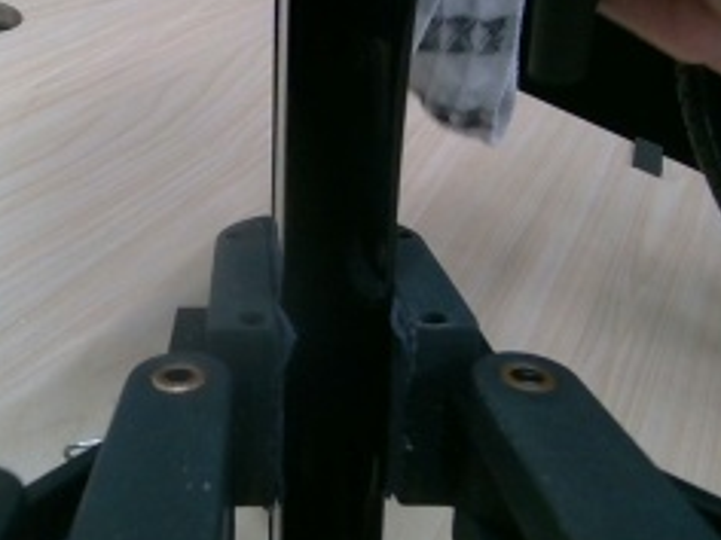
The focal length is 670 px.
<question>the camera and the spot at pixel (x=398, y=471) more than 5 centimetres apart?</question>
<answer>yes</answer>
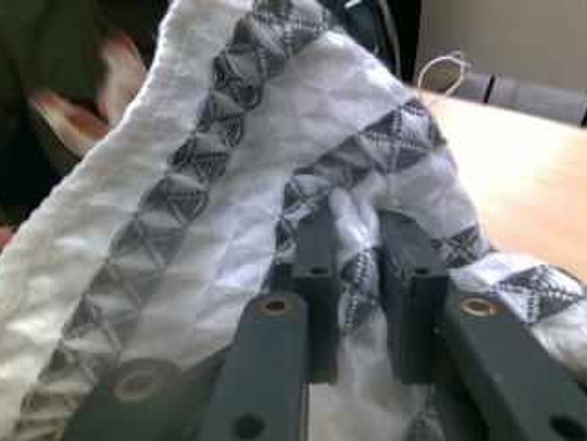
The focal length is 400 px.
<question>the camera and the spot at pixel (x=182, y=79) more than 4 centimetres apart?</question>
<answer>yes</answer>
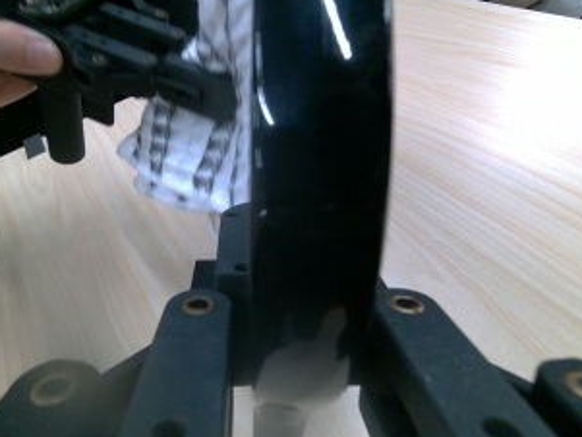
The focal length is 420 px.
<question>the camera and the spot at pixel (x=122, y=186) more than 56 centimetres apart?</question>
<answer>no</answer>
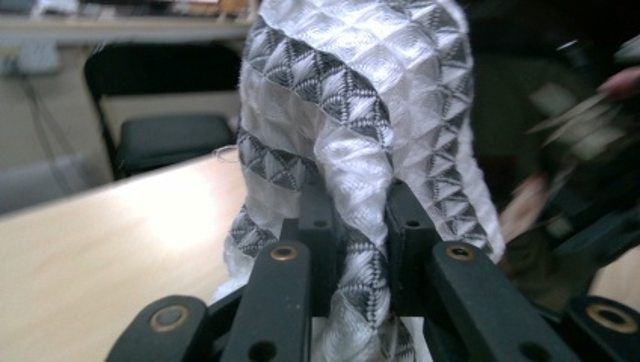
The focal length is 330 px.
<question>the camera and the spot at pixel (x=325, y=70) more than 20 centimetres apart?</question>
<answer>no</answer>
